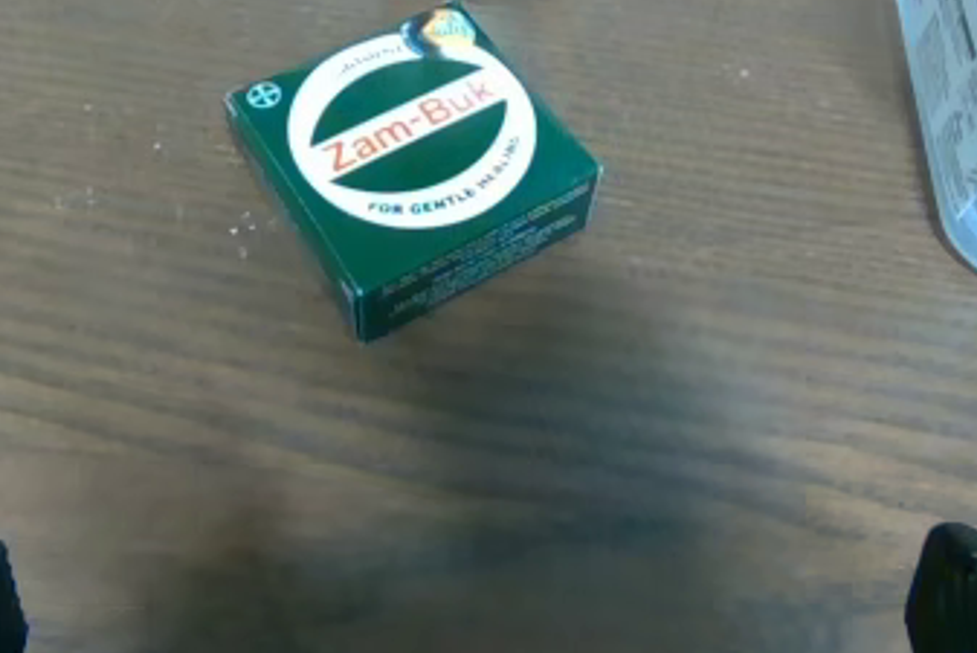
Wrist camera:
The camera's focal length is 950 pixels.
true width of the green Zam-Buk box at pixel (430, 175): 6.3 cm
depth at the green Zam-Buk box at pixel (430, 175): 20.9 cm
